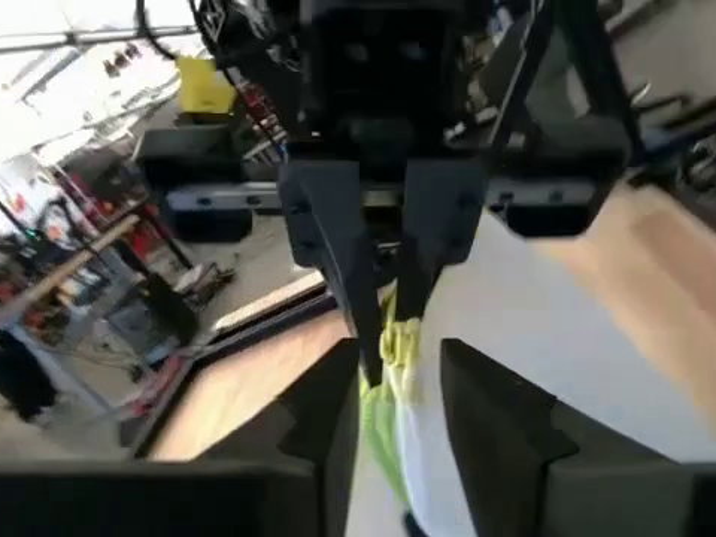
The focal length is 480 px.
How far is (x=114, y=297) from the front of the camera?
3583 millimetres

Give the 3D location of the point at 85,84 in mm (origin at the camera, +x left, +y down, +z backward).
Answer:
(2370, -1604, -4206)

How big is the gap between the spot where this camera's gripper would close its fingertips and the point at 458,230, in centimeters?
8.2

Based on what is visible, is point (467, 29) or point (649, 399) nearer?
point (467, 29)

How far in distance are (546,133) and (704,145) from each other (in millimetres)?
534

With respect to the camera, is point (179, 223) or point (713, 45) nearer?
point (179, 223)

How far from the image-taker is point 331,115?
0.591 feet

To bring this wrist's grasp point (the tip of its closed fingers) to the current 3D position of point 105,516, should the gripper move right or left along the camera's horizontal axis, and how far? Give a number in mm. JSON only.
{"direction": "left", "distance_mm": 30}

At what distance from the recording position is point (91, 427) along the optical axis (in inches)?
124.35

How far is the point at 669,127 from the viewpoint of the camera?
59.8 centimetres

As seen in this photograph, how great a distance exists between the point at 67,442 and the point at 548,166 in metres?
3.745

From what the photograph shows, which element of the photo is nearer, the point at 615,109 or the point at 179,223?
the point at 179,223

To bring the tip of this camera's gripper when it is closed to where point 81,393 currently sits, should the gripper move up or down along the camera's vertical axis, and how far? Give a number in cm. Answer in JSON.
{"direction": "down", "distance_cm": 82.6}

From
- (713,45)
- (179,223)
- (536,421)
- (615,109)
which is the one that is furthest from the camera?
(713,45)

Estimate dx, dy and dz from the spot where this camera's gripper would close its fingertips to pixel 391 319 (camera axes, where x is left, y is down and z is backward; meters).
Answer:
(0.000, -0.003, -0.048)

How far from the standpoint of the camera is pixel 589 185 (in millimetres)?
189

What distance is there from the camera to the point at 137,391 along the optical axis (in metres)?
3.318

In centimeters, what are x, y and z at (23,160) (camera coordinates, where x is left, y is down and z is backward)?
(252.9, -81.7, -364.4)

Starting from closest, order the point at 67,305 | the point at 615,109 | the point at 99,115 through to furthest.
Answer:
the point at 615,109
the point at 67,305
the point at 99,115

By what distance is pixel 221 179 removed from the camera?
0.190m

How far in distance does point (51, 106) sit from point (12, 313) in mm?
1919

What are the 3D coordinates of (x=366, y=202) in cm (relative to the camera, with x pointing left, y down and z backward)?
(-0.3, -2.5, -18.5)

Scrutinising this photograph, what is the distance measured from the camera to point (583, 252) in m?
0.523

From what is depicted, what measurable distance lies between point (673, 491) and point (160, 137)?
18.6 cm

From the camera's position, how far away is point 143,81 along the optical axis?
4.559 m

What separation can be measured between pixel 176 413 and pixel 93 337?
3.268 meters

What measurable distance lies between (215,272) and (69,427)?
5.059 feet
